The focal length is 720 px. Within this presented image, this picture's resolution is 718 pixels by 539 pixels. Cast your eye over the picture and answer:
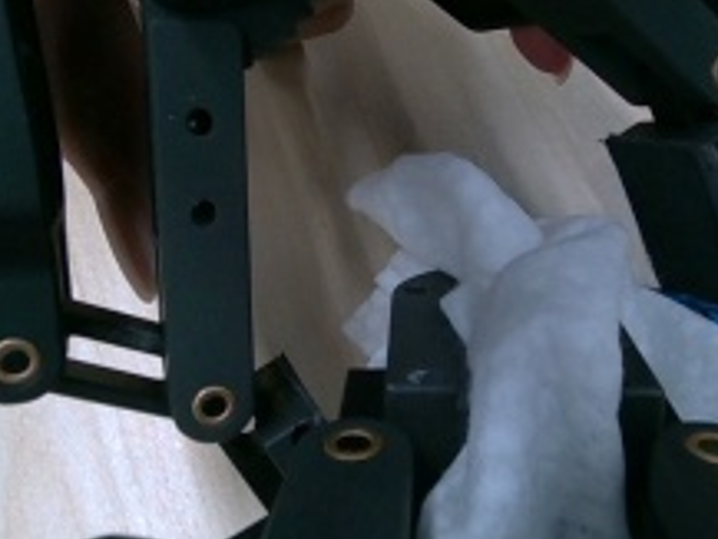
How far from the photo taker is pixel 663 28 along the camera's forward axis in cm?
9.6

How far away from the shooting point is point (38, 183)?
76mm

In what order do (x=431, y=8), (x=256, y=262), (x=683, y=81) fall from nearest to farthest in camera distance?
1. (x=683, y=81)
2. (x=256, y=262)
3. (x=431, y=8)

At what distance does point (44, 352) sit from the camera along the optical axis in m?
0.079

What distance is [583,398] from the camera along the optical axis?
0.234ft

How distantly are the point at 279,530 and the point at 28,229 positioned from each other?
4.1 cm

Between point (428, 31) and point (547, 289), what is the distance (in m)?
0.114

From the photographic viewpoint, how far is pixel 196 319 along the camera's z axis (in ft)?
0.275

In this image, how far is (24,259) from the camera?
77mm

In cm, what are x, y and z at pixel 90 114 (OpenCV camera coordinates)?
(-3.3, -1.9, 9.3)

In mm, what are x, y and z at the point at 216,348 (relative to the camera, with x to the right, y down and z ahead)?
(-16, 9, 85)

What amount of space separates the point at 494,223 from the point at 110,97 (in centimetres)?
5.1

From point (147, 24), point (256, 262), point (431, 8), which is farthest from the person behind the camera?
point (431, 8)

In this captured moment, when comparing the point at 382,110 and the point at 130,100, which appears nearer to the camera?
the point at 130,100

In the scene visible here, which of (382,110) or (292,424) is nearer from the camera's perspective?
(292,424)

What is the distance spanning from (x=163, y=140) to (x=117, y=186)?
2.0cm

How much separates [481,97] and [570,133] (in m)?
0.022

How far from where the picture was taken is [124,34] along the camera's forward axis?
0.303 ft

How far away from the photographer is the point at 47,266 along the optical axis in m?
0.078

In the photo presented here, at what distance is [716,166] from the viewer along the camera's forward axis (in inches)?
4.16

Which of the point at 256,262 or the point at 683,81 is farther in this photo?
the point at 256,262

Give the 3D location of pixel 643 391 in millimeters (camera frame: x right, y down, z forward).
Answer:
(29, 13, 72)

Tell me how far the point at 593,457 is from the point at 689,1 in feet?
0.217
